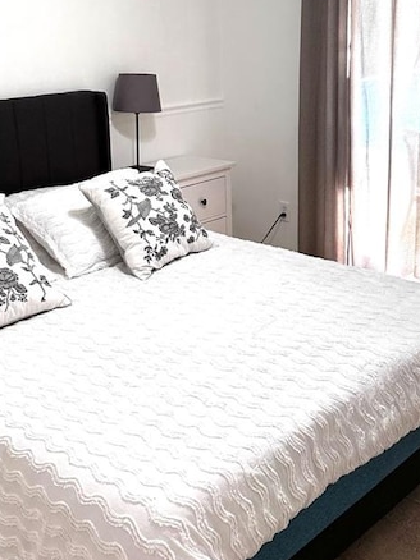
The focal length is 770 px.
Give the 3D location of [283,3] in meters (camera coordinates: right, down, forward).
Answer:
(0.41, -1.53, 4.14)

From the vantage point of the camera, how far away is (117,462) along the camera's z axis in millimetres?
1825

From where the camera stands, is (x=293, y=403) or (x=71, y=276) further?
(x=71, y=276)

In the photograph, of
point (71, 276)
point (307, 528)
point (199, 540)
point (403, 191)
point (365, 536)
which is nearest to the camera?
point (199, 540)

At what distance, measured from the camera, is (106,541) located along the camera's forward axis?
5.53ft

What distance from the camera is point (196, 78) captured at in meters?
4.42

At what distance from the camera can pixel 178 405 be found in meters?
2.05

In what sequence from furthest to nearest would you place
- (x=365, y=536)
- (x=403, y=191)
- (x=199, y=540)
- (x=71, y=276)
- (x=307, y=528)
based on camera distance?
(x=403, y=191) → (x=71, y=276) → (x=365, y=536) → (x=307, y=528) → (x=199, y=540)

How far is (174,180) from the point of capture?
11.6 ft

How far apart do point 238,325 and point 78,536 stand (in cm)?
97

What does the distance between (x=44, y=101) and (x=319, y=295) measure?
5.34ft

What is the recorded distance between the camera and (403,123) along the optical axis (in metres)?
3.76

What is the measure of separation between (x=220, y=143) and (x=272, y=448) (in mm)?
3039

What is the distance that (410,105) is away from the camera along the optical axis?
12.2 feet

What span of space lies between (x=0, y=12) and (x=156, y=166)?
99cm

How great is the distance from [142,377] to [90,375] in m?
0.15

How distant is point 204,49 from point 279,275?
1.99 metres

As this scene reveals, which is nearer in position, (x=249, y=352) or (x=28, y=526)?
(x=28, y=526)

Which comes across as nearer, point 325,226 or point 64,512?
point 64,512

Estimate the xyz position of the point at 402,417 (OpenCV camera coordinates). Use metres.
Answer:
(0.54, 0.38, 2.23)

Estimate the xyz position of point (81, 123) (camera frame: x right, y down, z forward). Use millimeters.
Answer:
(-620, -755, 3666)

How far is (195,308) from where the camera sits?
2.68m

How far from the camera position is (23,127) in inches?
135
